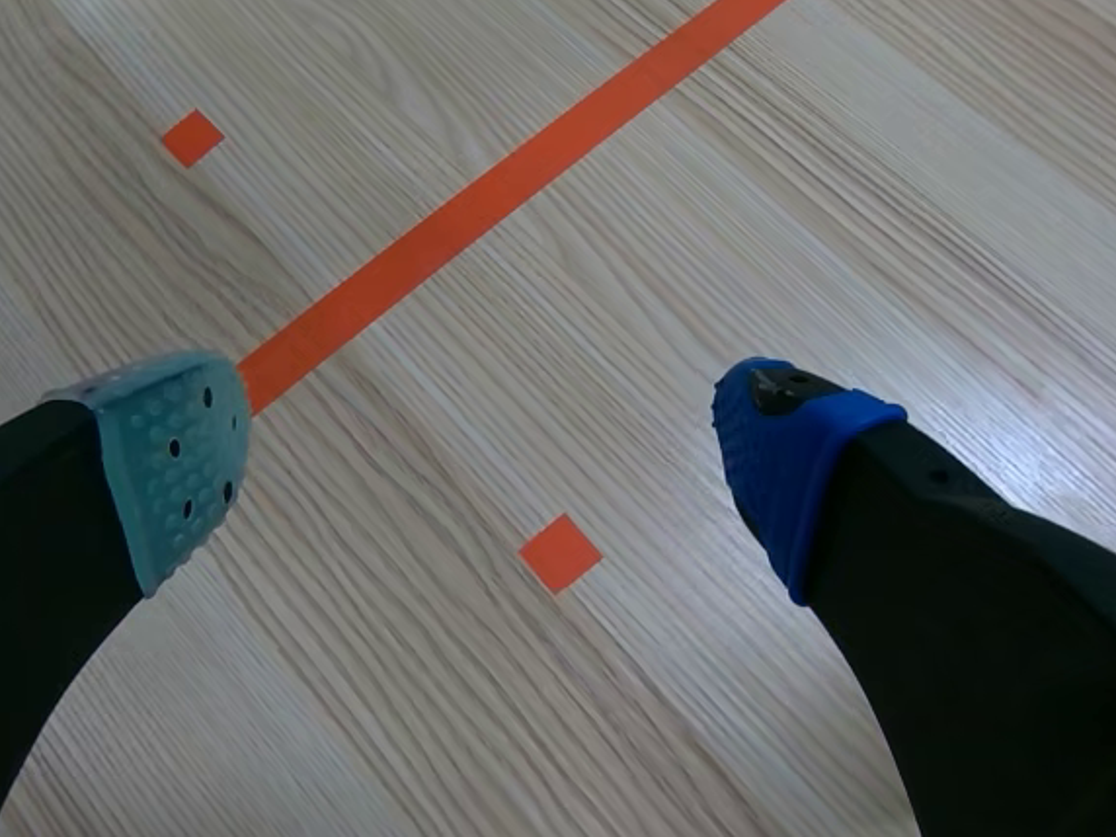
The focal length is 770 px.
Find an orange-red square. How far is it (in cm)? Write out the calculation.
Pixel: (560, 553)
Opposite edges: (534, 575), (584, 534)
Span in pixels = sqrt((584 - 534)**2 + (575 - 534)**2) = 65 px
Physical span ~ 2.1 cm
Depth = focal length * physical span / span in pixels = 770 * 2.1 / 65 = 24.9 cm
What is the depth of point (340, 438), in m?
0.261
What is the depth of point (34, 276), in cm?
28.2
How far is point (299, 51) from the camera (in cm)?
31.7
